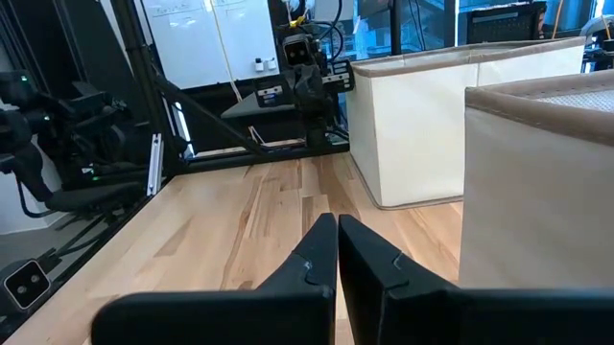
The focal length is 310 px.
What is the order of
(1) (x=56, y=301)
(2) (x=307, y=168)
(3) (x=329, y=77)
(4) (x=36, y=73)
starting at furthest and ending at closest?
(4) (x=36, y=73) → (2) (x=307, y=168) → (3) (x=329, y=77) → (1) (x=56, y=301)

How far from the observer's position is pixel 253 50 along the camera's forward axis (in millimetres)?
3162

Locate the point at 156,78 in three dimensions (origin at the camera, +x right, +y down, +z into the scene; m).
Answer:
(-0.347, -0.214, 0.689)

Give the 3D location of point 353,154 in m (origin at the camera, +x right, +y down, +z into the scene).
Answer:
(0.087, -0.042, 0.674)

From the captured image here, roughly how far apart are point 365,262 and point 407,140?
1.321 feet

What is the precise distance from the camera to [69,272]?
0.43 meters

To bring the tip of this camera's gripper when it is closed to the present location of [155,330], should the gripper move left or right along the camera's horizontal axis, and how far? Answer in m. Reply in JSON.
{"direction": "left", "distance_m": 0.029}

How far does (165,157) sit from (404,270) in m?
0.78

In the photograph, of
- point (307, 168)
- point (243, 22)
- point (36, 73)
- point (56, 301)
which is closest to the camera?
point (56, 301)

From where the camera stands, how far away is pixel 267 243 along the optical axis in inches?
17.15

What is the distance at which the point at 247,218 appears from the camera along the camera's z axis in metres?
0.51

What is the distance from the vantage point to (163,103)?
0.71m

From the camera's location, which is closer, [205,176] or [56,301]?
[56,301]

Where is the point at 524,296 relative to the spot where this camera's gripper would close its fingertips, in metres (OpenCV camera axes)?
(0.015, -0.004, -0.072)

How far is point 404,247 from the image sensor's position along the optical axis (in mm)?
384

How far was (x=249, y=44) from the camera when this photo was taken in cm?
314.4

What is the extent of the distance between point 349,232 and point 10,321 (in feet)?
1.50

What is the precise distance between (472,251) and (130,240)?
50.1 centimetres

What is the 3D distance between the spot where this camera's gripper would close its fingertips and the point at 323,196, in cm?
43.9

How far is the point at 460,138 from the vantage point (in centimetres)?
45.6

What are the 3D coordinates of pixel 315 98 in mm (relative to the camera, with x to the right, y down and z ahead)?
(4, -139, 570)

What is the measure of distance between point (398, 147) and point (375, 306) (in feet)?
1.33

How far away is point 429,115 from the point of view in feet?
1.44

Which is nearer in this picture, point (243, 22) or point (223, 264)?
point (223, 264)

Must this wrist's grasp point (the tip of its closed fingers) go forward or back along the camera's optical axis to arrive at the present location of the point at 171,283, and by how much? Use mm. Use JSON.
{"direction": "forward", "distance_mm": 273}

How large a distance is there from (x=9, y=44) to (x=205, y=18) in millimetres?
1528

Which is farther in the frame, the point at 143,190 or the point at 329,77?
the point at 143,190
